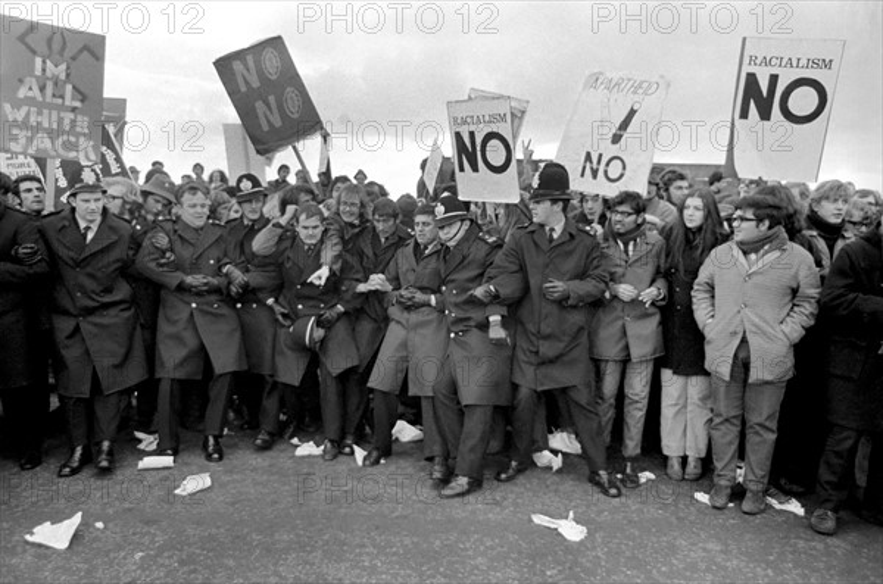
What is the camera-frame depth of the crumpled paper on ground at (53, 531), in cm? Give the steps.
Edges: (23, 537), (81, 519)
Real size across the line of sight ≈ 38.3 cm
Size in the image = √((81 − 23)² + (537 − 519)²) = 61 px
Focal length ≈ 690 px
Depth = focal length × real size / size in the image = 690 × 38.3 / 61 = 433.2 cm
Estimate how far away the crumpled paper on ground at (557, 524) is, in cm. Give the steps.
Edges: (532, 514), (583, 540)
Real size across the line of sight ≈ 37.6 cm
Size in the image = √((583 − 532)² + (540 − 514)²) = 57 px
Depth = focal length × real size / size in the image = 690 × 37.6 / 57 = 455.2 cm
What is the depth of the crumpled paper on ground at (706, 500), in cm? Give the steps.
Edges: (694, 492), (732, 506)
Real size across the line of sight ≈ 29.4 cm
Size in the image = √((732 − 694)² + (506 − 492)²) = 40 px
Depth = focal length × real size / size in the image = 690 × 29.4 / 40 = 507.1 cm
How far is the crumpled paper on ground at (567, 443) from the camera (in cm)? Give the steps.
Edges: (547, 437), (581, 446)
Real size across the line of sight ≈ 30.0 cm
Size in the image = √((581 − 547)² + (446 − 437)²) = 35 px
Depth = focal length × real size / size in the image = 690 × 30.0 / 35 = 591.4 cm
